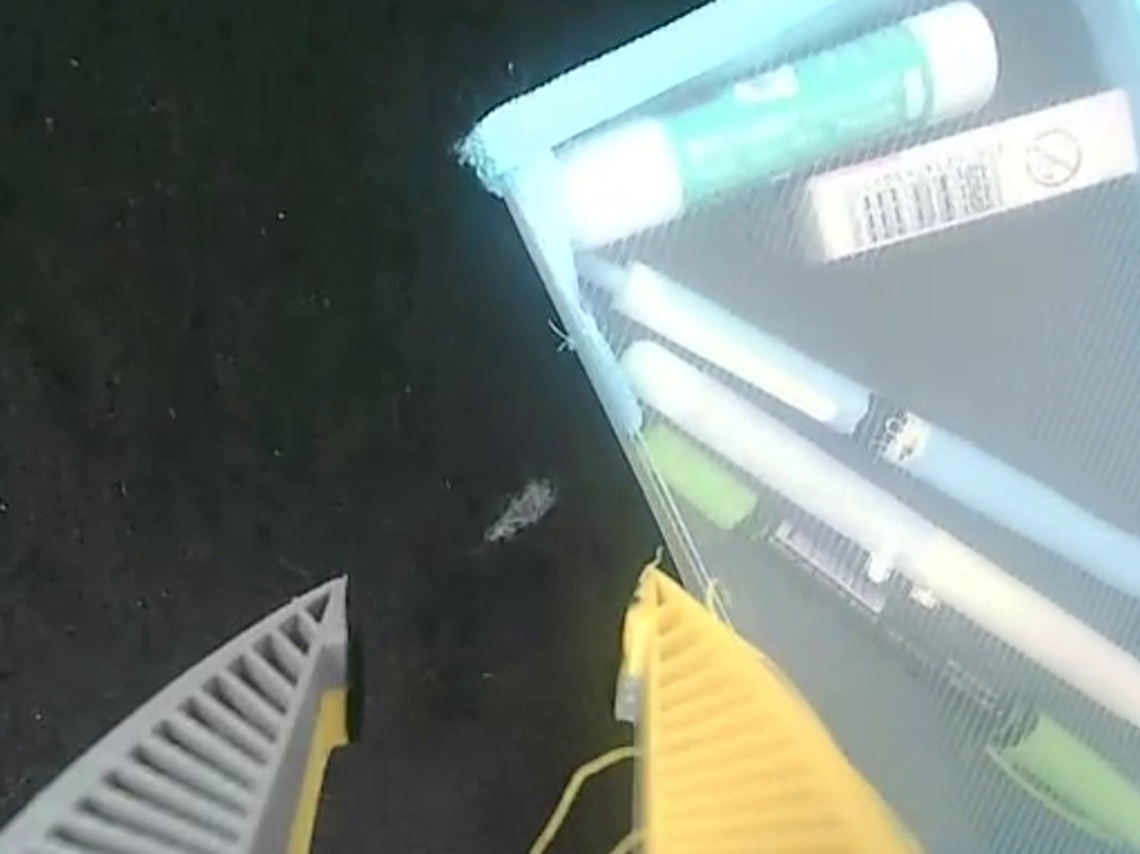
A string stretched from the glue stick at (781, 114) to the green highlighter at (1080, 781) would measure 14.4 cm.
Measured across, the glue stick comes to 1.8 cm.
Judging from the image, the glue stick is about 8.2 cm long.
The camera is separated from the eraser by 19.2 cm.
